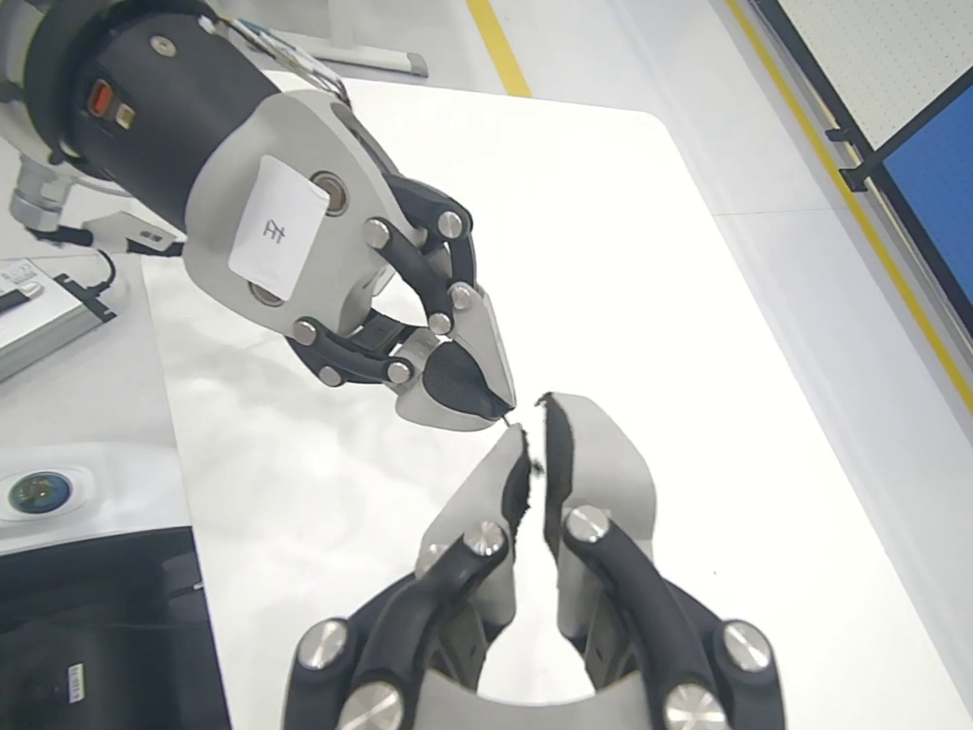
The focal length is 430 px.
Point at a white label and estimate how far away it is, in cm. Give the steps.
Position in the image: (286, 209)
Opposite edges: (253, 283), (299, 173)
Size in the image = √((299 − 253)² + (283 − 173)²) = 119 px
Real size ≈ 3.7 cm
Depth = focal length × real size / size in the image = 430 × 3.7 / 119 = 13.4 cm
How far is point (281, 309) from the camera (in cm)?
13.9
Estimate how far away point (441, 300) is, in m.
0.149
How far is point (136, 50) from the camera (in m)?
0.106
